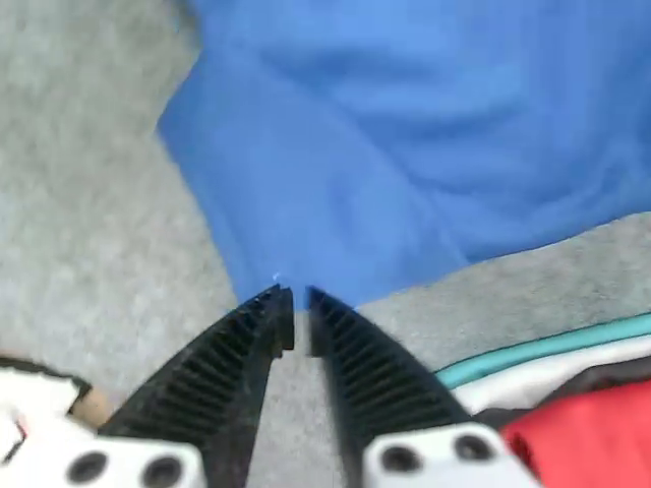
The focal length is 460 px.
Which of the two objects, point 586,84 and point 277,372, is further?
point 277,372

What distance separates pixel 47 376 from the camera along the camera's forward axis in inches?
9.60

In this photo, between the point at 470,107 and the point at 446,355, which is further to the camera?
the point at 446,355

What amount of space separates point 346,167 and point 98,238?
11.6 centimetres

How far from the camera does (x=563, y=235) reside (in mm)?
197

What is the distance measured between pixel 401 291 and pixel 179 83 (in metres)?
0.129

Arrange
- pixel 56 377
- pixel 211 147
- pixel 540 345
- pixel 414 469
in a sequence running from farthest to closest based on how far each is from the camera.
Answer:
pixel 56 377
pixel 540 345
pixel 211 147
pixel 414 469

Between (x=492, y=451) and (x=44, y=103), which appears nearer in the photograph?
(x=492, y=451)

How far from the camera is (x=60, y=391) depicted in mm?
245

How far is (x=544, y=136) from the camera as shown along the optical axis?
177 mm

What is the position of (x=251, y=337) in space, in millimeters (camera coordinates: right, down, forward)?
(-16, 23, 109)

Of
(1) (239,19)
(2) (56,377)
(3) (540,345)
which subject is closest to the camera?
(1) (239,19)

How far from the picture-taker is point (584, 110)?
17.2 cm

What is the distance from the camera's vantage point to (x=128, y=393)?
0.836ft

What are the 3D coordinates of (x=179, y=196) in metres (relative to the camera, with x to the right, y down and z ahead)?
(-0.060, -0.018, 0.196)

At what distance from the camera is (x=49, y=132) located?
0.185 meters

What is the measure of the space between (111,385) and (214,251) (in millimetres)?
108

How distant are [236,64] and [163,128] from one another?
0.129 feet

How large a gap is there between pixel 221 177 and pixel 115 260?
6.8 centimetres

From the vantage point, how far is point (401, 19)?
6.29 inches

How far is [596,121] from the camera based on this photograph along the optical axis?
17.4cm

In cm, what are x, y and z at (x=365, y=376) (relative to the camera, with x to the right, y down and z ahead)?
(0.9, 2.8, 9.5)

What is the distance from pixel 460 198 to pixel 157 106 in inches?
4.95
